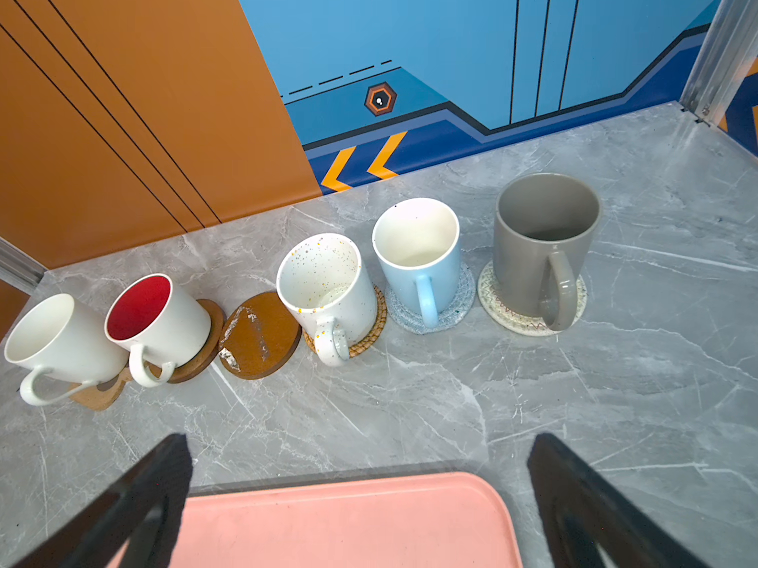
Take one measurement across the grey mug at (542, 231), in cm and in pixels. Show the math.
Physical span ≈ 12.9 cm
Edges: (521, 314), (557, 174)
Span in pixels = √((557 − 521)² + (314 − 174)²) = 145 px
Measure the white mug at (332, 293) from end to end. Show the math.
Physical span ≈ 11.8 cm
Edges: (299, 243), (362, 338)
Span in pixels = √((362 − 299)² + (338 − 243)²) = 114 px
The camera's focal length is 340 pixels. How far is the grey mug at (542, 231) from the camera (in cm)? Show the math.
Depth = focal length × physical span ÷ span in pixels = 340 × 12.9 ÷ 145 = 30.2 cm
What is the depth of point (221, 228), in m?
0.591
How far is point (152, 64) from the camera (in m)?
0.435
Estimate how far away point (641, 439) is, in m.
0.273
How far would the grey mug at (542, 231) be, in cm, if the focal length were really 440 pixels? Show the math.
Depth = focal length × physical span ÷ span in pixels = 440 × 12.9 ÷ 145 = 39.1 cm
